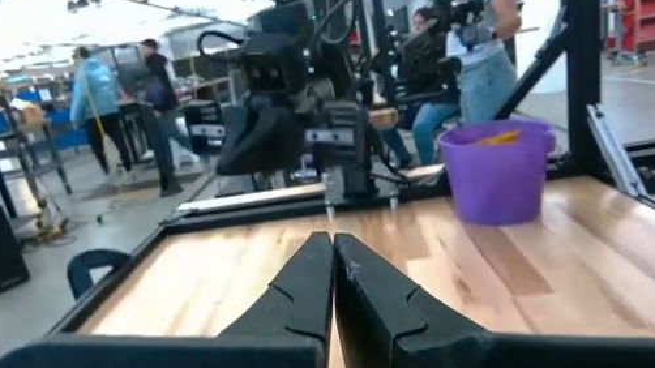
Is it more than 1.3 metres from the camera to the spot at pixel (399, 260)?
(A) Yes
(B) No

B

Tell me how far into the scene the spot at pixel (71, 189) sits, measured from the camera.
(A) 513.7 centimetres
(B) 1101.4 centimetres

A

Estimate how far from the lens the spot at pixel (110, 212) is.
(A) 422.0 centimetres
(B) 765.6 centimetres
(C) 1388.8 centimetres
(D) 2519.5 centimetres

A

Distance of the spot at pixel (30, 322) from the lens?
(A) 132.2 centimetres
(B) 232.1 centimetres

B

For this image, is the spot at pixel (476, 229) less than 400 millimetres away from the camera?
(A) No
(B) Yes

A

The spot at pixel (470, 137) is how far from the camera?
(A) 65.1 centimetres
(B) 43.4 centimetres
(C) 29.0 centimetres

A

